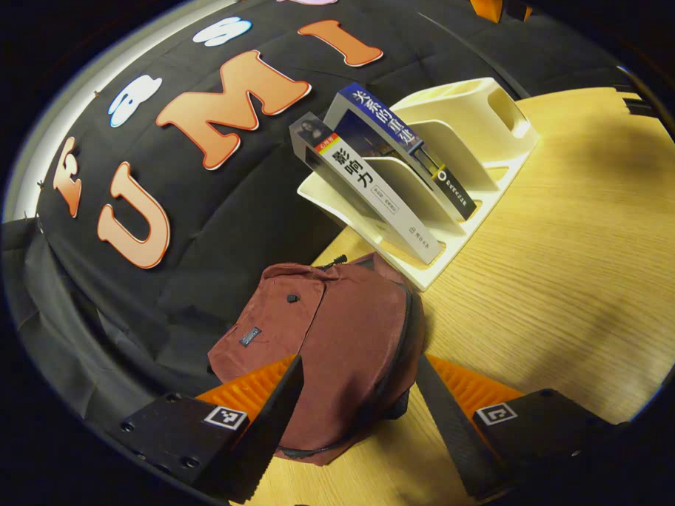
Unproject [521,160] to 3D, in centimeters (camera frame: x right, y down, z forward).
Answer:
(26.3, -15.5, 24.1)

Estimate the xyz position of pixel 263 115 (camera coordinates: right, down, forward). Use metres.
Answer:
(-0.215, -0.434, 0.537)

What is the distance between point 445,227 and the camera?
27.4 cm

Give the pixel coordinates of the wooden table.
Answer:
(569, 264)

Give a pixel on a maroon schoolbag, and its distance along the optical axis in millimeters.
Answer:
[332,338], 252 millimeters

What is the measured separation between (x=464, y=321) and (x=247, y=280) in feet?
2.129

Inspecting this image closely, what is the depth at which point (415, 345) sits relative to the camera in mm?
185

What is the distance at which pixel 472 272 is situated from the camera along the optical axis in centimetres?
21.7

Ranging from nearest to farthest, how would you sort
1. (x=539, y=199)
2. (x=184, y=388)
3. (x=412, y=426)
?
(x=412, y=426), (x=539, y=199), (x=184, y=388)

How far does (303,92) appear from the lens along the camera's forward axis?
1.752ft

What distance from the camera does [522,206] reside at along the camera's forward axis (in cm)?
20.6

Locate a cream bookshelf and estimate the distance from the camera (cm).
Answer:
(465,153), 23.8 cm

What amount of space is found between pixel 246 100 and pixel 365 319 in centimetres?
69.6

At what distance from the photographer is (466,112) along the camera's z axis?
249 millimetres

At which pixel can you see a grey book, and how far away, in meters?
(365, 186), 0.251 meters

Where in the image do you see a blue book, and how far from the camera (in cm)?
(406,149), 24.7 cm

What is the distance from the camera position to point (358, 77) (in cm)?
54.7

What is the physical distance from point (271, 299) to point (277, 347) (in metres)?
0.150

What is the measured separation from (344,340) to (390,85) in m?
0.805

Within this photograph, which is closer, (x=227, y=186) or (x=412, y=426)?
(x=412, y=426)

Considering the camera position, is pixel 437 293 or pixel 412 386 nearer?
pixel 412 386

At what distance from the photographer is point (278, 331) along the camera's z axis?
0.355 meters
